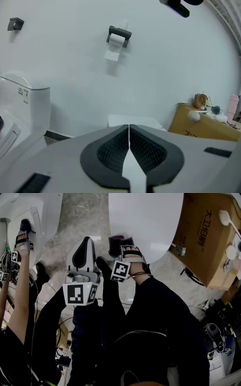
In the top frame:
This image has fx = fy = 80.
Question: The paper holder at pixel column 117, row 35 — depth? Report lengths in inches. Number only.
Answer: 19.6

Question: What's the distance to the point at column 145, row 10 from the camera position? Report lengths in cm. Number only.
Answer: 52.7

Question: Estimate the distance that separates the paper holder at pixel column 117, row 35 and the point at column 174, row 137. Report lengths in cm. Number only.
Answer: 63.4

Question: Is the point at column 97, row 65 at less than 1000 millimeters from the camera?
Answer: Yes.

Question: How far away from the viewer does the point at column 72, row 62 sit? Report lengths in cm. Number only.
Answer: 59.9

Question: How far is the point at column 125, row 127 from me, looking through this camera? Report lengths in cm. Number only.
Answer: 10.4

